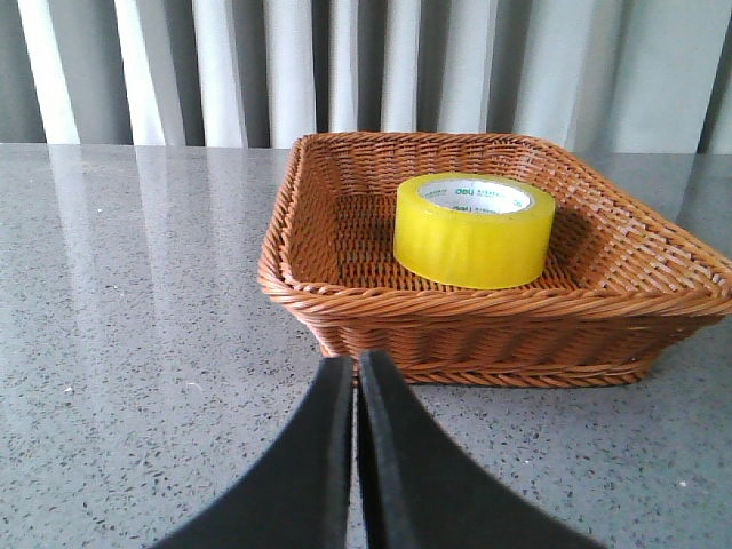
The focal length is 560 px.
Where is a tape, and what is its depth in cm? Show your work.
Position in the image: (469, 229)
Edge pixels: (394, 224), (548, 237)
Span in pixels = √((548 - 394)² + (237 - 224)²) = 155 px
Physical span ≈ 10.4 cm
Depth = focal length · physical span / span in pixels = 560 · 10.4 / 155 = 37.6 cm
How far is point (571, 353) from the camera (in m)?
0.274
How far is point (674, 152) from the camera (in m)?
0.785
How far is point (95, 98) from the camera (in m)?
0.740
